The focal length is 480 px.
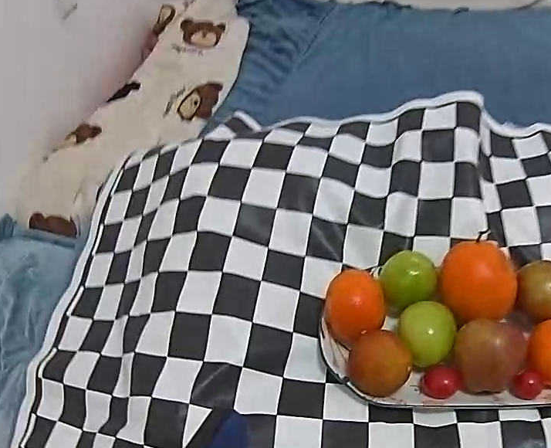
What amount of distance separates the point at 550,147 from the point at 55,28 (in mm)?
1200

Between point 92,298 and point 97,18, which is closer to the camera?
point 92,298

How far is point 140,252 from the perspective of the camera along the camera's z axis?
513 mm

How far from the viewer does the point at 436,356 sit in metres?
0.367

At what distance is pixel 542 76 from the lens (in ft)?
3.649

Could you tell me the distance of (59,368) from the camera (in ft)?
1.530

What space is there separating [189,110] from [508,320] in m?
1.057

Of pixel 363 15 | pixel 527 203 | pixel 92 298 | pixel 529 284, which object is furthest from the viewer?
pixel 363 15

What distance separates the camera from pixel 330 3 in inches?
61.98

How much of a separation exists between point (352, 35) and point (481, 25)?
42.2cm

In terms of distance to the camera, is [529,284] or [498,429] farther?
[529,284]

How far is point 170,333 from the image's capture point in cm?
41.9

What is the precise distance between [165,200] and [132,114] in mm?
798

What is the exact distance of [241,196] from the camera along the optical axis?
49.0 cm

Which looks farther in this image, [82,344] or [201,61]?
[201,61]

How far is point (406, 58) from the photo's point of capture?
1.272 m

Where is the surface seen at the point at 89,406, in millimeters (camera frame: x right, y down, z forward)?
(-198, 173, 431)

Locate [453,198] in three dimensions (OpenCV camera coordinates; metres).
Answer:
(0.182, -0.028, 0.464)

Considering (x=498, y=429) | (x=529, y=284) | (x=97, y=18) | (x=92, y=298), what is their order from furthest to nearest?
(x=97, y=18) > (x=92, y=298) > (x=529, y=284) > (x=498, y=429)

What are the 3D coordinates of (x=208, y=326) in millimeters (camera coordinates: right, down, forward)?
(-61, 88, 413)

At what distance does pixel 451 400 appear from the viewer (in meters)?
0.357

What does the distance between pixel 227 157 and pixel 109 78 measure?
3.340 ft

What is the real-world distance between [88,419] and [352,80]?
1073mm
